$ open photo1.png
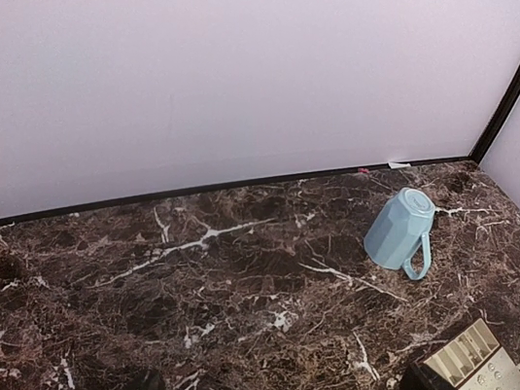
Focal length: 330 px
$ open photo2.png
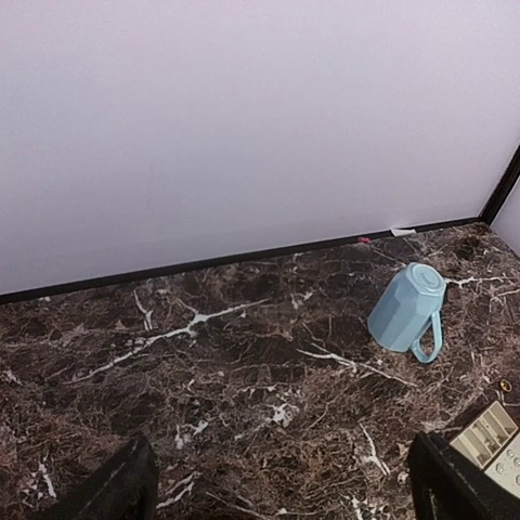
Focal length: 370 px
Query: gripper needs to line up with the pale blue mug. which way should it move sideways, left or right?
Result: Right
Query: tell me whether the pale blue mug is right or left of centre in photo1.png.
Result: Right
